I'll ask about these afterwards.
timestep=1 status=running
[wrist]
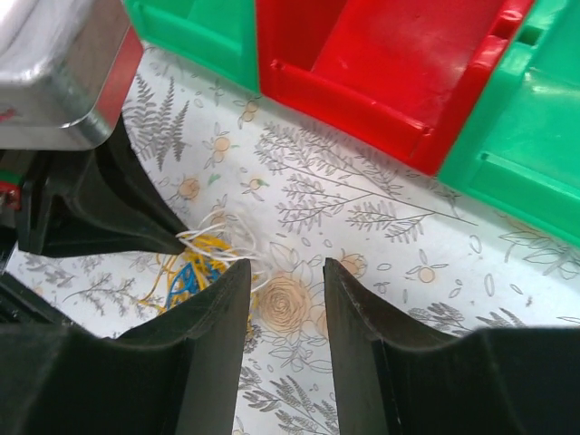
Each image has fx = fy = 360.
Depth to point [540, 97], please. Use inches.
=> About 7.9 in
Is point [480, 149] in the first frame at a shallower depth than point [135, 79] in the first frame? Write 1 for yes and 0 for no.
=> 1
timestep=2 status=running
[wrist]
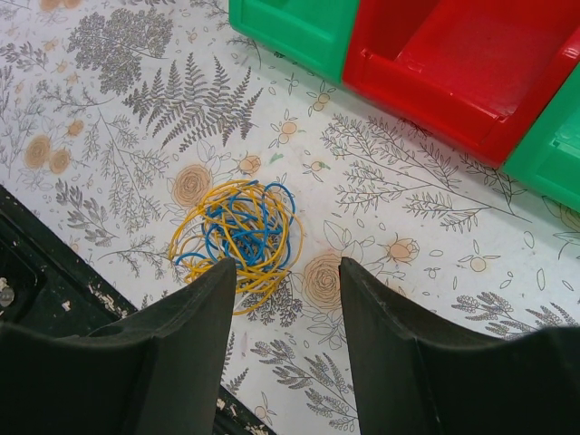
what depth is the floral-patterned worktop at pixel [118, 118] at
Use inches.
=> About 14.3 in
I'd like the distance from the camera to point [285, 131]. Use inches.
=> About 11.6 in
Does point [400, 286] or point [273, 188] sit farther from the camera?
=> Point [273, 188]
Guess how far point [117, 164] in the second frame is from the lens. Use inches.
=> About 13.7 in
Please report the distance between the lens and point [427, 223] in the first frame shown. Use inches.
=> About 8.6 in
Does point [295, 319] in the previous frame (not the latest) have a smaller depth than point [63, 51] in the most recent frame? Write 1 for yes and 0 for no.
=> 1
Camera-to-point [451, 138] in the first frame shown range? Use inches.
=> About 6.7 in
